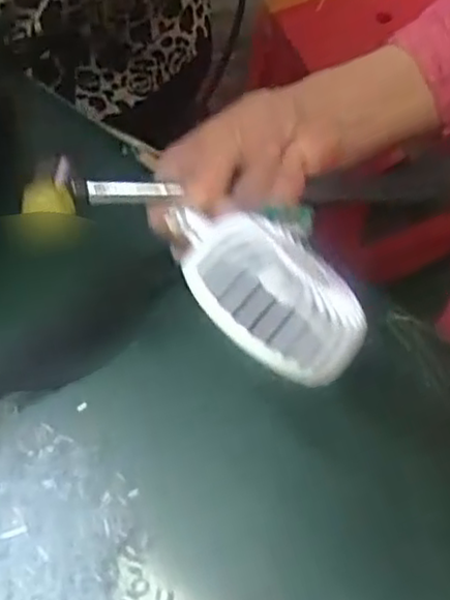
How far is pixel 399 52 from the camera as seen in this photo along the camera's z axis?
0.447 metres

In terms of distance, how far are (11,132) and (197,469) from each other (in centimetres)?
29.7

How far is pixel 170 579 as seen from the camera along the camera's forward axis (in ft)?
1.297

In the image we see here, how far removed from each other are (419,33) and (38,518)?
1.202 feet

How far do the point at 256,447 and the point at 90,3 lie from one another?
0.408m

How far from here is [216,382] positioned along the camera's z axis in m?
0.458

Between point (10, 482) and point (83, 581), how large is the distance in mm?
72

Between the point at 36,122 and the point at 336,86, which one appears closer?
the point at 336,86

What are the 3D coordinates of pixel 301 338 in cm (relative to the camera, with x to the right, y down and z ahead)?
(3.3, 1.7, 31.3)

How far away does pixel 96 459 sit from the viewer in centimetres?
42.6

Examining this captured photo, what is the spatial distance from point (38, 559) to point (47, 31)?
0.438 m

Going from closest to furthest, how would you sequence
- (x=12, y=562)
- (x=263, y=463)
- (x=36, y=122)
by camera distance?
(x=12, y=562) → (x=263, y=463) → (x=36, y=122)

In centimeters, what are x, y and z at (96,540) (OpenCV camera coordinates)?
(-6.9, 13.0, 40.0)

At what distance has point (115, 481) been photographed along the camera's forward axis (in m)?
0.419

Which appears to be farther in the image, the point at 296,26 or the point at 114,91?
the point at 296,26

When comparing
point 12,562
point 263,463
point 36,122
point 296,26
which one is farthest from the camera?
point 296,26

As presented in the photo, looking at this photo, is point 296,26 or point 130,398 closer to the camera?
point 130,398

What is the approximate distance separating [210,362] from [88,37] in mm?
349

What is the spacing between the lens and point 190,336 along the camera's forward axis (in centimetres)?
47.3

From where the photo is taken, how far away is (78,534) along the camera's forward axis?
40.0 cm

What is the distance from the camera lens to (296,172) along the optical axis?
1.287 ft

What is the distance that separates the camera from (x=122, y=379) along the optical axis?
45.6 cm

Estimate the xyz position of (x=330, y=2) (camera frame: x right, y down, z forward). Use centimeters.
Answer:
(14.4, -40.4, 98.1)
